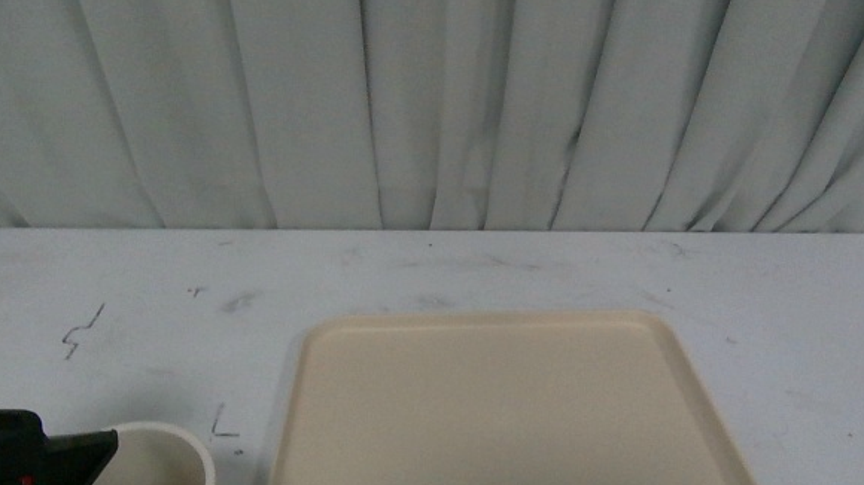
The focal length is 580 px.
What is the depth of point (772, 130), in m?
0.533
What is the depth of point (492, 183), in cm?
58.4
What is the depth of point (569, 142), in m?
0.553
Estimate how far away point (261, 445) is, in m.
0.398
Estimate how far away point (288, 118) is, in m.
0.523
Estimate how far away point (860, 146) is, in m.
0.561
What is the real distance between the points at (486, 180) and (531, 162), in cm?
5.1
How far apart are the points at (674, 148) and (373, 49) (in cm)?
29.7
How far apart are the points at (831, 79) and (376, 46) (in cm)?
41.4
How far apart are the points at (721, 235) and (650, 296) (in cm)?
13.1
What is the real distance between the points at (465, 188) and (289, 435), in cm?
30.7
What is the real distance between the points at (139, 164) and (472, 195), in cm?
32.7
